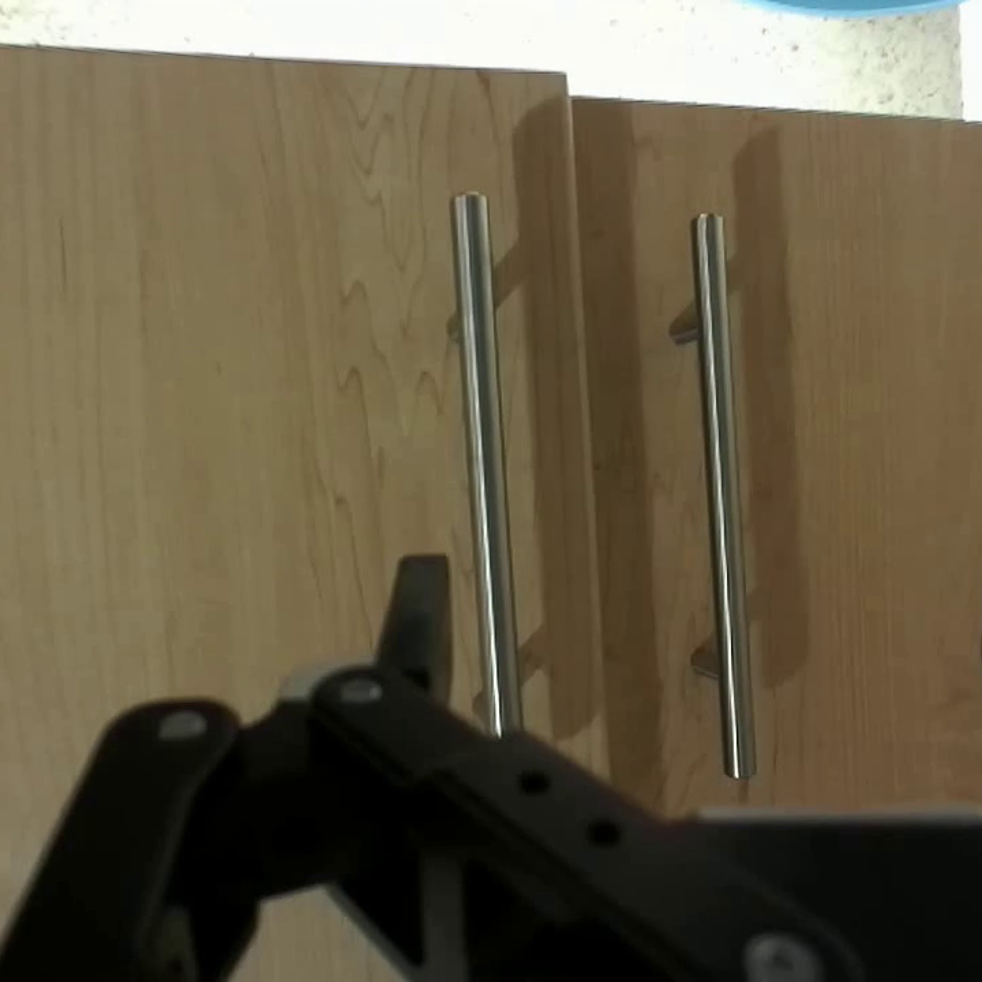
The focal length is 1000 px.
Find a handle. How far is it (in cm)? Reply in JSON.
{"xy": [712, 336], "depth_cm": 36.1}
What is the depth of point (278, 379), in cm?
33.8
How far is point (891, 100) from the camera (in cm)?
77.9
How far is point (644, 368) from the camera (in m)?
0.385
